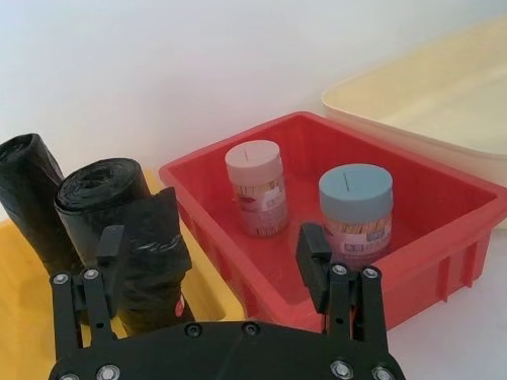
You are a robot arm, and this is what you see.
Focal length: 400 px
Query: Width of the pink-lidded jar at (255, 167) please. A rough figure will do.
Result: Just about 0.05 m.
Query: What is the maximum extent of the pink-lidded jar at (255, 167)? A rough figure will do.
Result: Roughly 0.10 m at its longest.
Query: Next, the distance between the pink-lidded jar at (255, 167) and the yellow bin at (1, 355). A rough figure will do.
Result: Roughly 0.27 m in a straight line.
Query: How much distance separates the camera from the pink-lidded jar at (255, 167)? A rough figure will do.
Result: Looks like 0.37 m.
Query: From where this photo was taken, how far away is the yellow bin at (1, 355)? A rough figure will do.
Result: I'd say 0.32 m.
